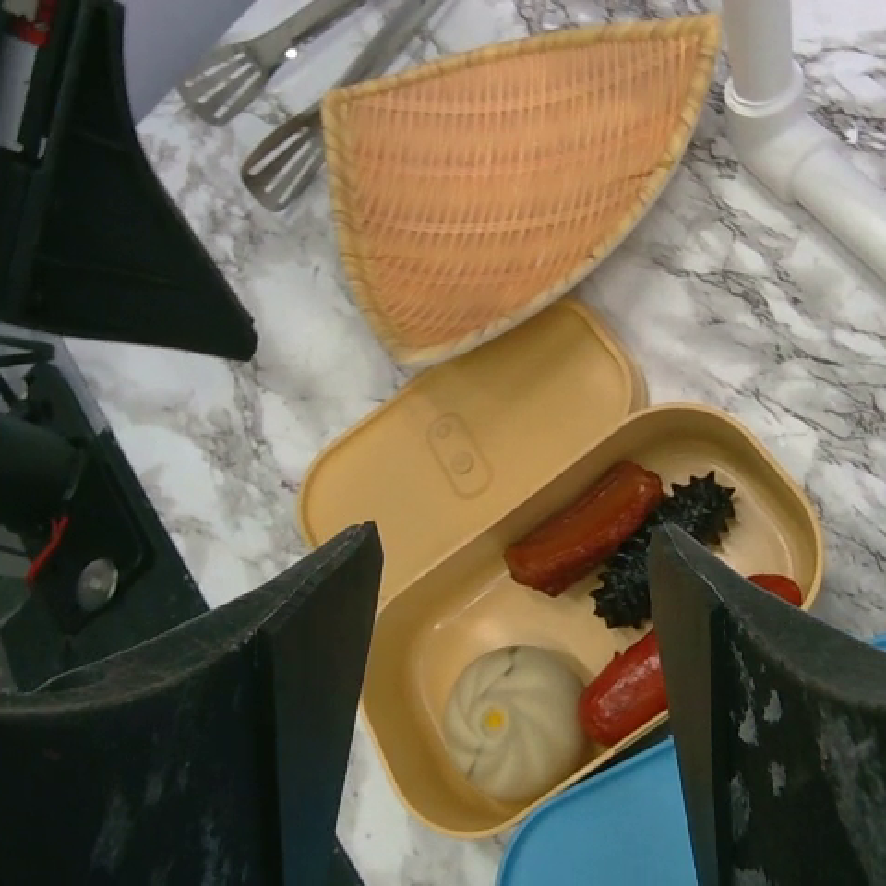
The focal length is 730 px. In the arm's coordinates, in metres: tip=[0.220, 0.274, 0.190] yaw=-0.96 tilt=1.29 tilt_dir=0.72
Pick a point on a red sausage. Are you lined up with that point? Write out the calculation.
Red sausage: pixel (621, 700)
Going straight down, the gripper lands at: (669, 649)
Gap right in the picture ≈ -0.013 m
Gap up in the picture ≈ -0.022 m
Picture right, in the arm's axes = (cos(yaw), sin(yaw)) = (cos(-0.96), sin(-0.96)) = (0.574, -0.819)
Picture up, in the arm's axes = (-sin(yaw), cos(yaw)) = (0.819, 0.574)
Move = gap right * picture right + gap up * picture up = -0.013 * (0.574, -0.819) + (-0.022) * (0.819, 0.574) = (-0.025, -0.002) m
Goal = tip + move = (0.220, 0.274) + (-0.025, -0.002) = (0.195, 0.272) m
Length of the move = sqrt((-0.025)^2 + (-0.002)^2) = 0.025 m
Lined up (within 0.02 m)? 0.025 >= 0.02, so no
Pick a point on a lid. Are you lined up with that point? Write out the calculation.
Lid: pixel (490, 423)
Going straight down, the gripper lands at: (669, 649)
Gap right in the picture ≈ -0.077 m
Gap up in the picture ≈ 0.109 m
Picture right, in the arm's axes = (cos(yaw), sin(yaw)) = (cos(-0.96), sin(-0.96)) = (0.574, -0.819)
Picture up, in the arm's axes = (-sin(yaw), cos(yaw)) = (0.819, 0.574)
Move = gap right * picture right + gap up * picture up = -0.077 * (0.574, -0.819) + 0.109 * (0.819, 0.574) = (0.045, 0.126) m
Goal = tip + move = (0.220, 0.274) + (0.045, 0.126) = (0.265, 0.400) m
Length of the move = sqrt(0.045^2 + 0.126^2) = 0.134 m
Lined up (within 0.02 m)? 0.134 >= 0.02, so no
